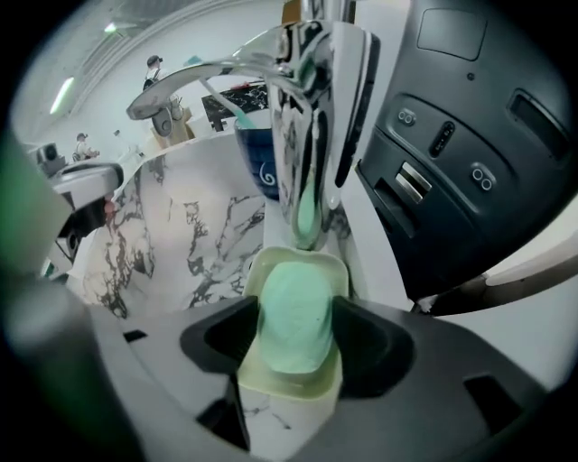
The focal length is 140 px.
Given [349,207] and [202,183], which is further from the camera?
[202,183]

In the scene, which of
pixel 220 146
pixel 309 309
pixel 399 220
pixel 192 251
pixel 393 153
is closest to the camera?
pixel 309 309

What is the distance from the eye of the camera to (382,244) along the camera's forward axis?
0.319 feet

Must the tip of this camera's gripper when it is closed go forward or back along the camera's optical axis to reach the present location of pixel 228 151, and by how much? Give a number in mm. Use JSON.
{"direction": "forward", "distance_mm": 133}

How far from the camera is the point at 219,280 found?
0.24 meters

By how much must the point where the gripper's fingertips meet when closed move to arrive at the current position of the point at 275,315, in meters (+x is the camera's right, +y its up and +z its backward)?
(-0.008, -0.017, 0.008)

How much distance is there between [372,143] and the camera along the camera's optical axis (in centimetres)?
39.2

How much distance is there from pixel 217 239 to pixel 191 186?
0.16m

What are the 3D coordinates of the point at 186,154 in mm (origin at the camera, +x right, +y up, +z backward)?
(-230, 159, -224)

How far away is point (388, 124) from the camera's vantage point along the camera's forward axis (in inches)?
11.49

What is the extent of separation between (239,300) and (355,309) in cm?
8.4

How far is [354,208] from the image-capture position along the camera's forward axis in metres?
0.11

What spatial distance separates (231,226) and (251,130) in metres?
0.25

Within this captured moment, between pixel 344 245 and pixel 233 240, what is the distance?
0.25 metres

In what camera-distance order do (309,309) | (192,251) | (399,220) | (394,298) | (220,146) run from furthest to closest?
(399,220) > (192,251) > (220,146) > (309,309) > (394,298)

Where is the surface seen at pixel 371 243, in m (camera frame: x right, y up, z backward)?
(0.061, -0.011, -0.098)

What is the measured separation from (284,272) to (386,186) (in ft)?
1.54

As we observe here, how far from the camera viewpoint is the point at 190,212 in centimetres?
32.4

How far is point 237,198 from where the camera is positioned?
35.1cm

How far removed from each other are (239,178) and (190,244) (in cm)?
20.0

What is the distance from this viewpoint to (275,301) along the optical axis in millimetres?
102

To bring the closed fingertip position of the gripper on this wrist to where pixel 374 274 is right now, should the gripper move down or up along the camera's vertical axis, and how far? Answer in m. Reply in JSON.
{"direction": "up", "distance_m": 0.020}

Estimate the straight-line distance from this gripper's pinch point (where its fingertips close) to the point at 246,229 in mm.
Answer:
230

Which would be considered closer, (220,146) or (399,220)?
(220,146)

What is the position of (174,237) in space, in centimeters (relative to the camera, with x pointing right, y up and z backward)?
(-31.0, -2.3, -28.6)

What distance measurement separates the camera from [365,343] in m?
0.06

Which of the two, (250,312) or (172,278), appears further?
(172,278)
